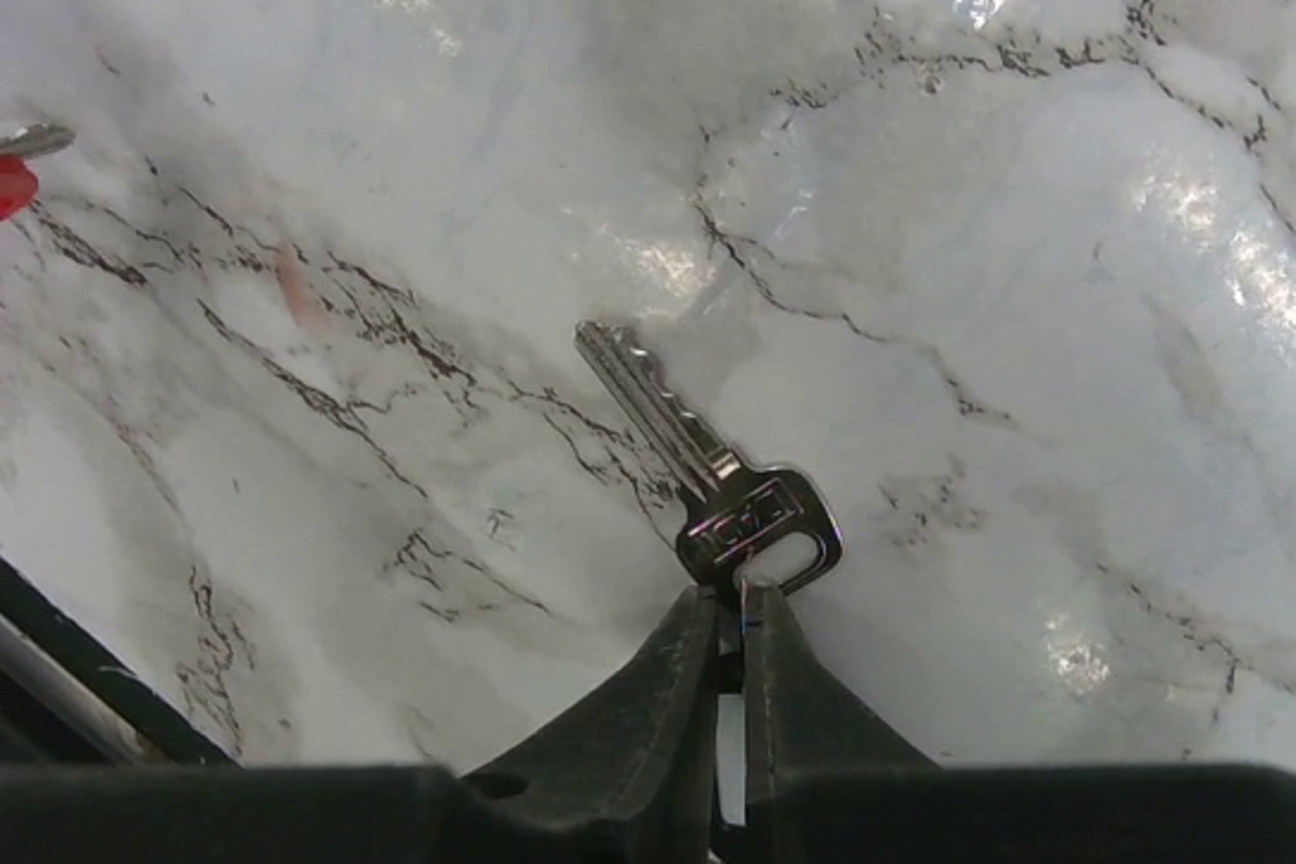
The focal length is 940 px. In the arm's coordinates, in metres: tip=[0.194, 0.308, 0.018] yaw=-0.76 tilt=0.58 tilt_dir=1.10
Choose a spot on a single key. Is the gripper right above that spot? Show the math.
Single key: at (712, 476)
Spot straight below the gripper: (739, 594)
Error right in the image ≈ -0.004 m
Error up in the image ≈ 0.021 m
Image right, in the arm's axes = (cos(yaw), sin(yaw)) = (cos(-0.76), sin(-0.76)) = (0.725, -0.689)
Image up, in the arm's axes = (-sin(yaw), cos(yaw)) = (0.689, 0.725)
Move = error right · image right + error up · image up = -0.004 · (0.725, -0.689) + 0.021 · (0.689, 0.725) = (0.012, 0.018) m
Target = tip + move = (0.194, 0.308) + (0.012, 0.018) = (0.206, 0.326) m
Length of the move = √(0.012² + 0.018²) = 0.022 m
Lined up (within 0.02 m)? 0.022 ≥ 0.02, so no
